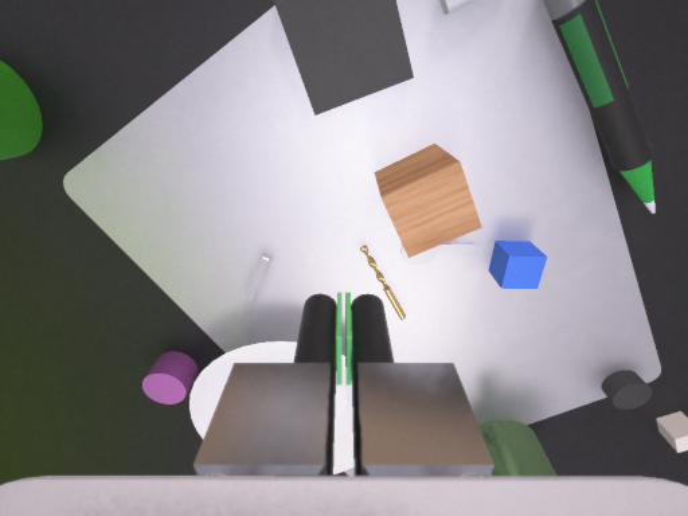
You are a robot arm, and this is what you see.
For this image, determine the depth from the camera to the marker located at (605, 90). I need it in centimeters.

17.9 centimeters.

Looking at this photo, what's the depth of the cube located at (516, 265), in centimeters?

21.9 centimeters.

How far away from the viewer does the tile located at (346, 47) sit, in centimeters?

17.9 centimeters.

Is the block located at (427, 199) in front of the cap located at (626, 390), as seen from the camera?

Yes.

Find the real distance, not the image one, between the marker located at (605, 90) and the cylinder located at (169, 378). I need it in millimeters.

335 millimeters.

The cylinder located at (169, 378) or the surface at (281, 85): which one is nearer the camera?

The surface at (281, 85).

